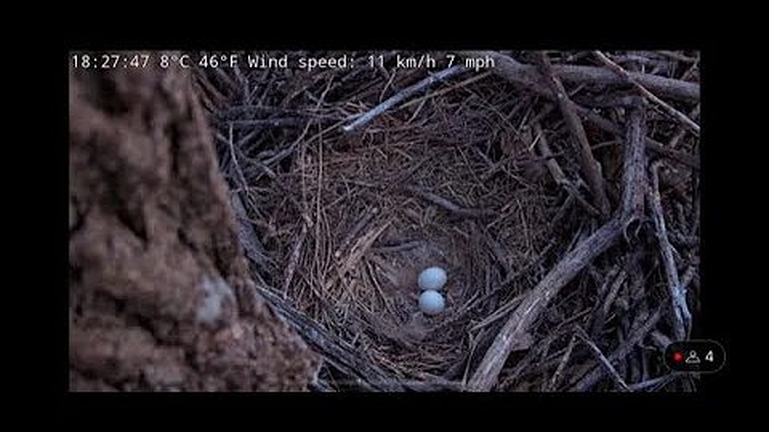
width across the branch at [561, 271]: 0.04 m
